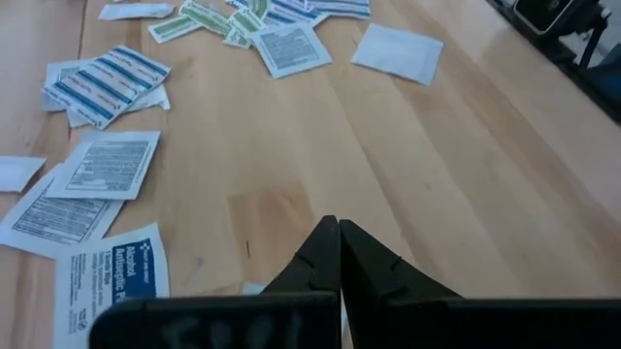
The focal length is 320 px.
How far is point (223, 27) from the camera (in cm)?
25.5
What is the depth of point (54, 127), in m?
0.20
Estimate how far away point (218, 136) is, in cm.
19.8
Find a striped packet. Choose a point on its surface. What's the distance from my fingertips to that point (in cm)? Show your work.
Where the fingertips would meet: pixel (342, 231), depth ≈ 11.0 cm
Striped packet: pixel (98, 92), depth ≈ 21.1 cm
Forward = object depth - fingertip depth = 21.1 - 11.0 = 10.1 cm
Right of the fingertips ≈ -15.6 cm
Down from the fingertips ≈ -7.6 cm
Straight-line distance = √(forward² + right² + down²) = √(10.1² + (-15.6)² + (-7.6)²) = 20.1 cm
